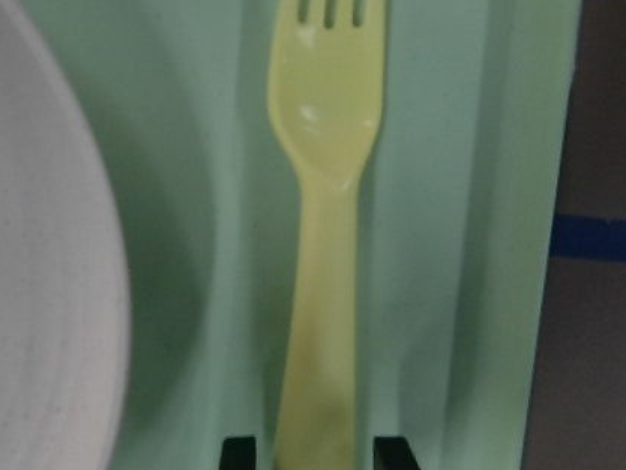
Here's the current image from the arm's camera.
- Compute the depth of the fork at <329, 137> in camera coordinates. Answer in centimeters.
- 15.6 centimetres
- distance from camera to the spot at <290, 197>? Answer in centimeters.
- 16.0 centimetres
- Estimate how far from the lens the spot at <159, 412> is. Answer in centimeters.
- 16.5 centimetres
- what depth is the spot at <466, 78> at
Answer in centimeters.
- 15.9 centimetres
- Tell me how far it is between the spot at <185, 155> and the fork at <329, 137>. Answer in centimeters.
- 3.3 centimetres
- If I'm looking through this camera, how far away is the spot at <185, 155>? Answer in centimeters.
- 15.6 centimetres
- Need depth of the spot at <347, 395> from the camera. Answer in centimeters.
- 16.1 centimetres
